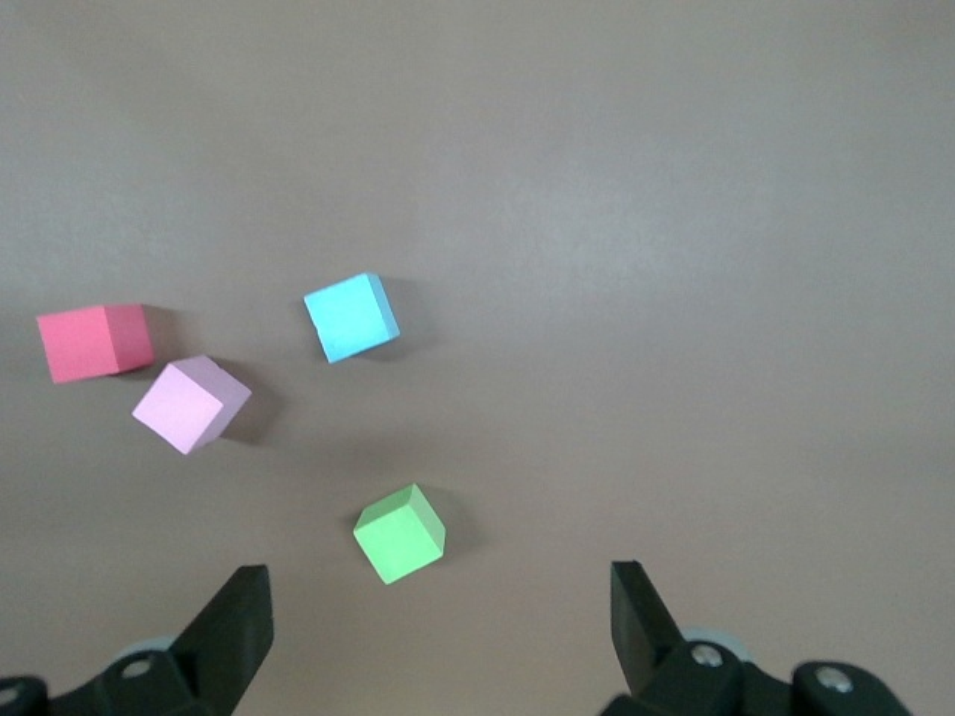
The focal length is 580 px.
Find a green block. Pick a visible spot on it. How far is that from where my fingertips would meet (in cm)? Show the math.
Where the fingertips would meet: pixel (443, 570), depth ≈ 16.4 cm
Green block: pixel (399, 530), depth ≈ 51.9 cm
Ahead = object depth − fingertip depth = 51.9 − 16.4 = 35.5 cm
Right of the fingertips ≈ -6.3 cm
Down from the fingertips ≈ 9.3 cm
Distance = √(ahead² + right² + down²) = √(35.5² + (-6.3)² + 9.3²) = 37.2 cm
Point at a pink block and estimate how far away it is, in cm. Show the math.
Location: (194, 399)
Opposite edges: (165, 438), (219, 366)
Size in the image = √((219 − 165)² + (438 − 366)²) = 90 px
Actual size ≈ 8.1 cm
Depth = focal length × actual size ÷ size in the image = 580 × 8.1 ÷ 90 = 52.2 cm
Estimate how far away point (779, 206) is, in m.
0.54
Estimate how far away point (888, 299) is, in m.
0.55
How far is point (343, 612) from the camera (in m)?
0.59
